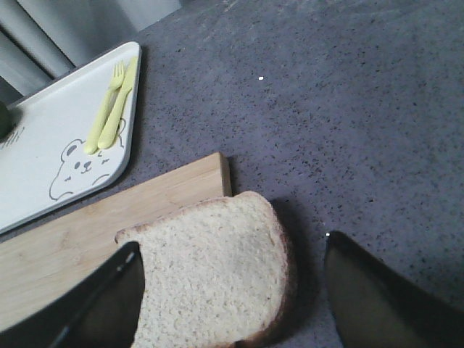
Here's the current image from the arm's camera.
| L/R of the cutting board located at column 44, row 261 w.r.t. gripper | left |
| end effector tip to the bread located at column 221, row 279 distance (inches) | 4.6 |
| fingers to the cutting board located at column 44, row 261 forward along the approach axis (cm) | 19.2 |
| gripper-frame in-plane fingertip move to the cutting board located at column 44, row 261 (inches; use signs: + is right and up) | -7.2, -5.4 |
